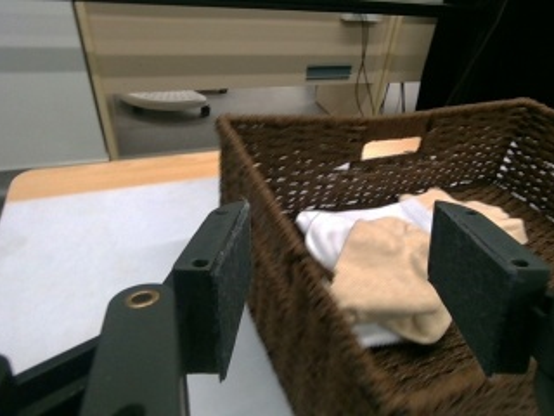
- Calculate the distance from the spot at (385, 342) to the spot at (341, 274). [mm]
= 58
- Say the depth of the spot at (97, 96). [mm]
= 1375
- Work out which of the spot at (385, 342) and the spot at (231, 32) is closer to the camera.
= spot at (385, 342)
- depth from camera for the spot at (248, 359)
[mm]
= 279
- Compute the norm of the vector from the spot at (231, 32) to the spot at (267, 40). [mm]
= 147
- I'd like the distance from the camera to the spot at (267, 40). [mm]
= 1477
